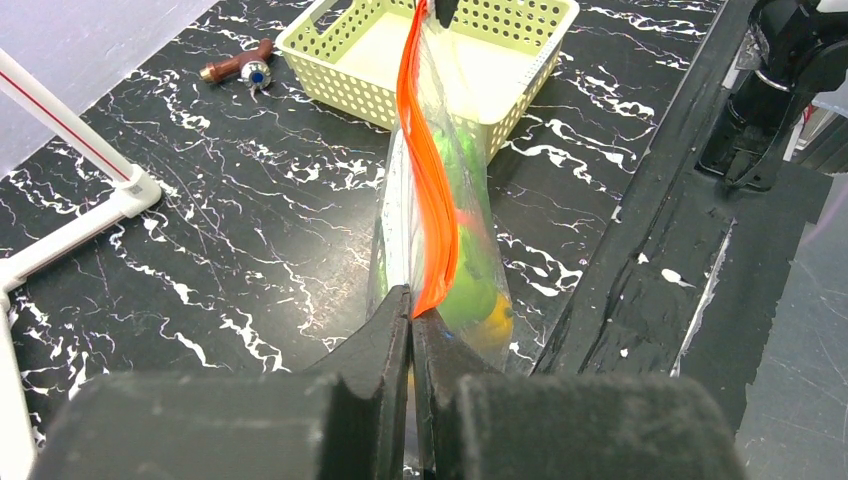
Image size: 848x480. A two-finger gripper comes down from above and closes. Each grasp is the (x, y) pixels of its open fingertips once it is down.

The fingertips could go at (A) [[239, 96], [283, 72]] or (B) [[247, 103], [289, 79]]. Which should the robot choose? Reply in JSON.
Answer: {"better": "A", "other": "misses"}

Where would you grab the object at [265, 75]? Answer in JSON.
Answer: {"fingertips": [[239, 94], [280, 70]]}

